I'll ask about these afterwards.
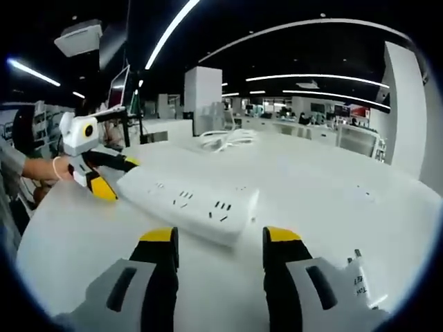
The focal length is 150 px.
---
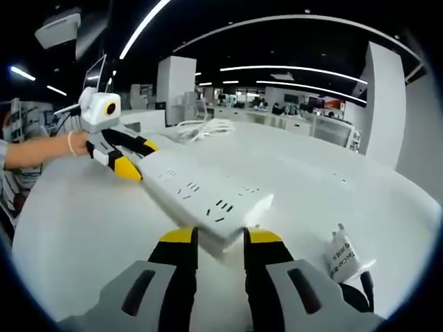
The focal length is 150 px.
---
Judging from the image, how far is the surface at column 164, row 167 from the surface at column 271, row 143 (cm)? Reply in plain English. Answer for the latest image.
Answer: Roughly 39.2 cm.
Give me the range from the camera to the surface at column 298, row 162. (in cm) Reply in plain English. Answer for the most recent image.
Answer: Somewhere near 34.1 cm.
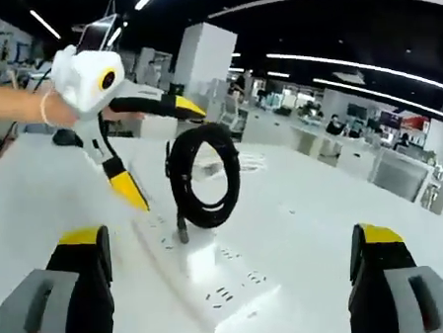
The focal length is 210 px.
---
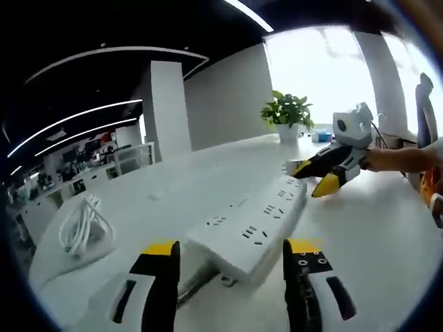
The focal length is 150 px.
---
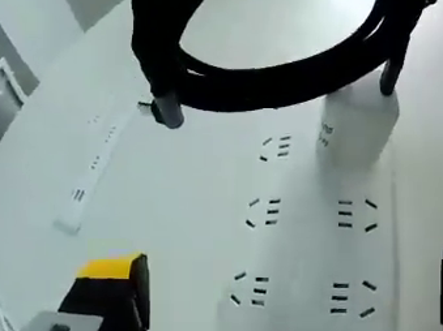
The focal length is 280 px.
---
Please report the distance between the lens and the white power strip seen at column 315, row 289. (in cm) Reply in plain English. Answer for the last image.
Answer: Roughly 11.8 cm.
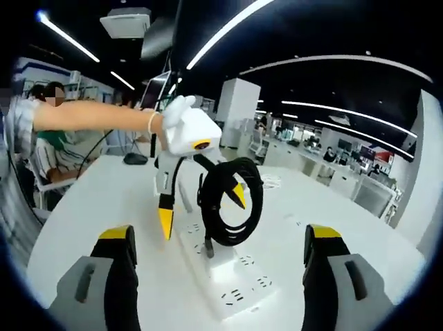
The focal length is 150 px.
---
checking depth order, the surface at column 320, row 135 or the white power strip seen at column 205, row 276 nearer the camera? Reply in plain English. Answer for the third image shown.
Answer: The white power strip seen at column 205, row 276.
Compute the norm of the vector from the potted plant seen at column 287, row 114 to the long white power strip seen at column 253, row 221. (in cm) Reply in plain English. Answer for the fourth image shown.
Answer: It comes to 87.7 cm.
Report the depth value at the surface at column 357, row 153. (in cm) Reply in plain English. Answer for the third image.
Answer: Maybe 181.5 cm.
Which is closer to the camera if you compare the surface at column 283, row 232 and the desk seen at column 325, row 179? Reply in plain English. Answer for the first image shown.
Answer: Pretty sure it's the surface at column 283, row 232.
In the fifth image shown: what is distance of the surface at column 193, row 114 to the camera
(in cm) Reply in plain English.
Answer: That's 28.1 cm.
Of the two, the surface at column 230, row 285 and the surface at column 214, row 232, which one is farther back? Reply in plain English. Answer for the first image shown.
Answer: That's the surface at column 214, row 232.
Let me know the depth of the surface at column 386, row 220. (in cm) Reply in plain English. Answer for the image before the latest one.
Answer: Roughly 12.4 cm.
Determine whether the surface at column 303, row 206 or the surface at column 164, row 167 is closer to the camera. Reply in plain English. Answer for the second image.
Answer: It looks like the surface at column 303, row 206 is nearer.
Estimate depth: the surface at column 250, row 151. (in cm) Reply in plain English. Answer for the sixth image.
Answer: Around 357.8 cm.
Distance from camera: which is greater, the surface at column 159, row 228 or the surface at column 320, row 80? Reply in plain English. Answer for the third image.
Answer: It would be the surface at column 320, row 80.
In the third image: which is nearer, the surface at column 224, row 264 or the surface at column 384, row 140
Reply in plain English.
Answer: It looks like the surface at column 224, row 264 is nearer.
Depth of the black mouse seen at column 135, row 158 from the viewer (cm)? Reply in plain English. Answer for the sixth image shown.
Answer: Approximately 48.5 cm.
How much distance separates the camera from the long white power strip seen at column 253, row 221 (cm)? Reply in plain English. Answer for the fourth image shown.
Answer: 14.8 cm.
